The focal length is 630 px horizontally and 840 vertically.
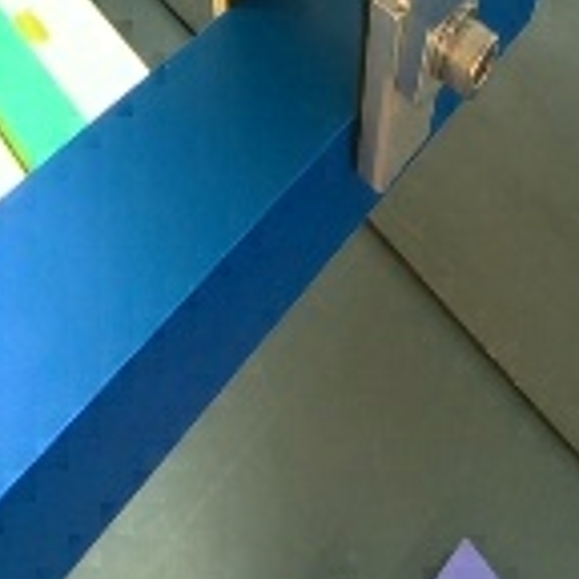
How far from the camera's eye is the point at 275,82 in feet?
0.42

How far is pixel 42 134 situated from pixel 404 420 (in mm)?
255

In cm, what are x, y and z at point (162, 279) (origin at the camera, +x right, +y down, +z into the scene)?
(-2.1, -0.1, 10.6)

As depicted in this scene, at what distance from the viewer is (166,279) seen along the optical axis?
0.348ft

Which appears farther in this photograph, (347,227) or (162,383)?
(347,227)

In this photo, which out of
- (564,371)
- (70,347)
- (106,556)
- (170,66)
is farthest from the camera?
(564,371)

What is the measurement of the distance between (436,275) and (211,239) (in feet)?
1.08

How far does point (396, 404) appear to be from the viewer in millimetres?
400

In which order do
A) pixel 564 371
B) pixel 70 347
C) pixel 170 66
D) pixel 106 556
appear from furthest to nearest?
pixel 564 371, pixel 106 556, pixel 170 66, pixel 70 347

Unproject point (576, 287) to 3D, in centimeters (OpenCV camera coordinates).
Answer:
(17.1, -0.1, 37.4)

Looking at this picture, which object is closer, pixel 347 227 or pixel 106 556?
pixel 347 227

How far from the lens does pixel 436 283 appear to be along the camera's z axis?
42.1 centimetres

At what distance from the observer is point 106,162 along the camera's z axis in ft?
0.39

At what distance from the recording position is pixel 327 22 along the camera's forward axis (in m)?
0.14

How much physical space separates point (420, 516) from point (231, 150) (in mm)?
295

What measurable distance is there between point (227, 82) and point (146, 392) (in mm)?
51

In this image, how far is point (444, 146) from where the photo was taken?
0.41 m

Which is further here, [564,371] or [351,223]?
[564,371]

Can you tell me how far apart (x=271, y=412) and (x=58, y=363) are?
0.30 meters

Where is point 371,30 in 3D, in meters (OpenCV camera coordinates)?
(0.014, -0.034, 0.108)

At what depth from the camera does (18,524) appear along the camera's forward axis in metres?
0.10

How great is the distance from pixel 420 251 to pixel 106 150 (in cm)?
32.9

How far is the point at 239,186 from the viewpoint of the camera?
116 millimetres
